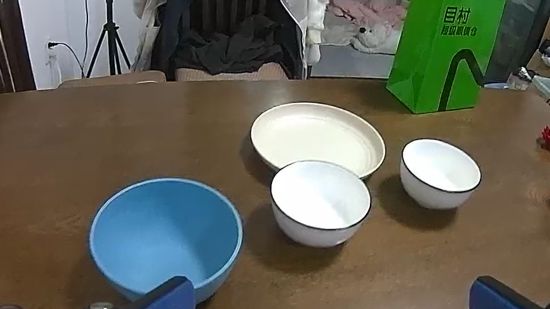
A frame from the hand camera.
| the white bowl located at (321, 202) span across | 117 millimetres |
| the blue bowl located at (157, 231) to the white bowl located at (321, 202) dist | 209 millimetres |
| the white bowl located at (321, 202) depth (from camera) | 555 millimetres |
| farther from lens, the green bag located at (456, 8) or the blue bowl located at (157, 231) | the green bag |
